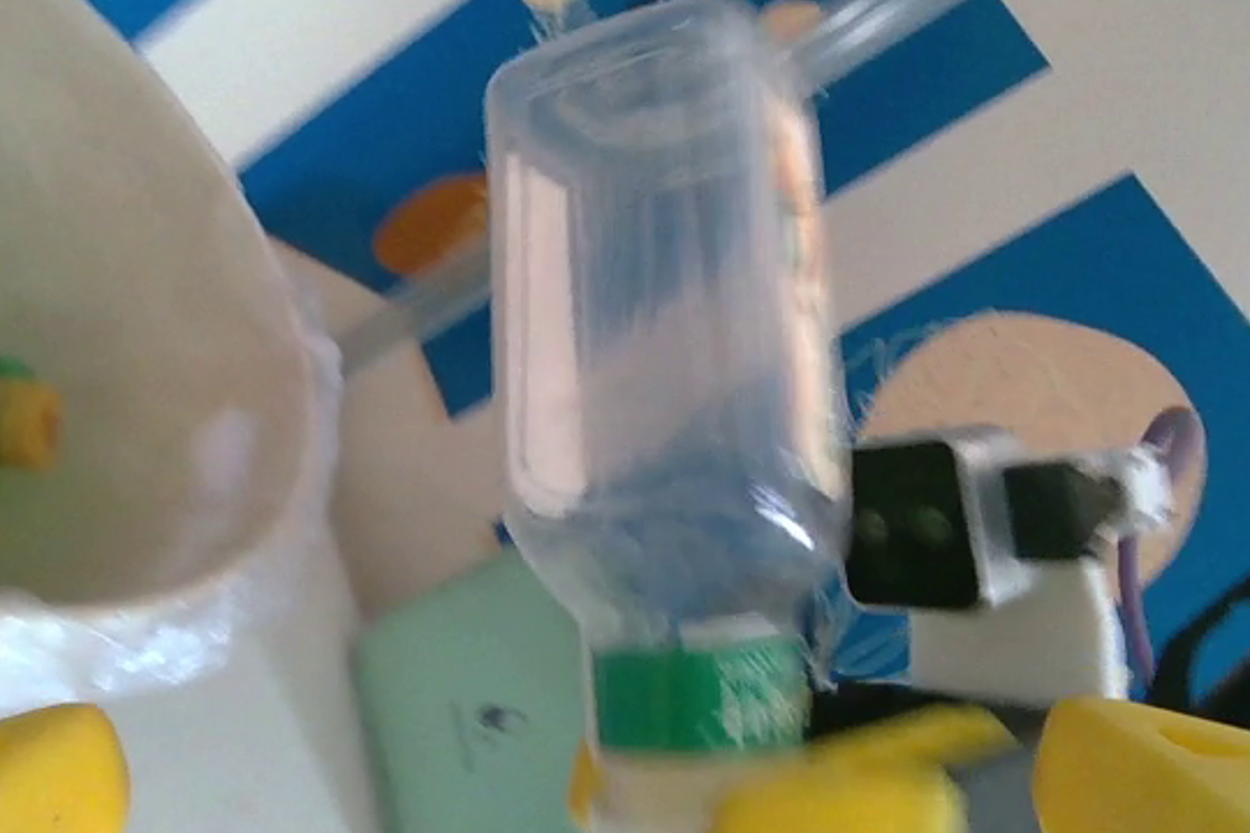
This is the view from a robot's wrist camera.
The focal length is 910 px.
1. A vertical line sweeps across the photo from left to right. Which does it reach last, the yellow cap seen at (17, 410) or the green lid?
the green lid
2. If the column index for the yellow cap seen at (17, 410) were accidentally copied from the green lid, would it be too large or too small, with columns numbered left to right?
too large
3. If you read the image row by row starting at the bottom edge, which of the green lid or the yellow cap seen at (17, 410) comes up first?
the green lid
